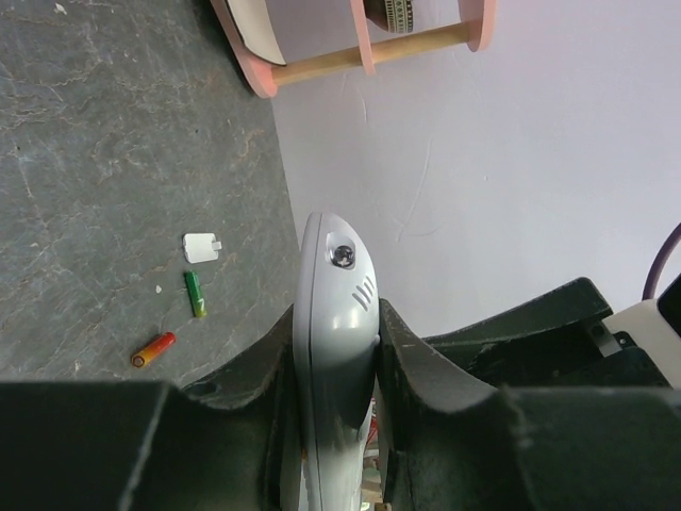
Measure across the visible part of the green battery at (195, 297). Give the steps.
Physical size ~ 4.3 cm
Endpoints: (189, 271), (200, 317)
Apparent size = sqrt((200 - 189)**2 + (317 - 271)**2) = 47 px
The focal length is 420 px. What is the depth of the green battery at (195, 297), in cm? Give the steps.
Distance = focal length * physical size / apparent size = 420 * 4.3 / 47 = 38.4 cm
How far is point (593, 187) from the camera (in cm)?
75.9
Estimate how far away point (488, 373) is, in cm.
20.3
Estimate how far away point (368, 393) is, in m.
0.10
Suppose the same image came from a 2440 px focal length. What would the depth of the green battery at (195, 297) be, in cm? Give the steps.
Distance = focal length * physical size / apparent size = 2440 * 4.3 / 47 = 223.2 cm
